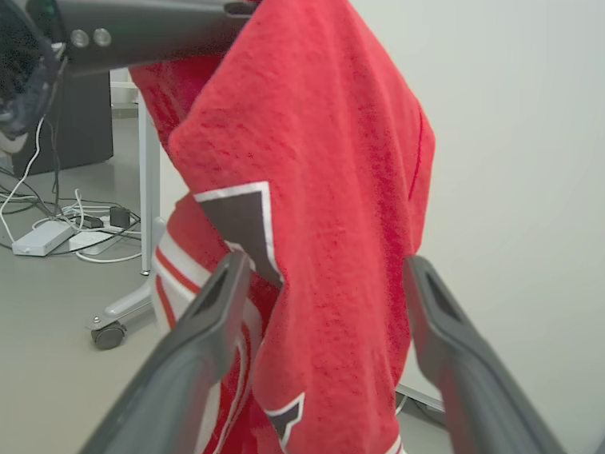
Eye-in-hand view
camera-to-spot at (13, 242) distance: 117.0 centimeters
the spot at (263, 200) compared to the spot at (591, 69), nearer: the spot at (263, 200)
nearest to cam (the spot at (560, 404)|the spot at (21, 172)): the spot at (560, 404)
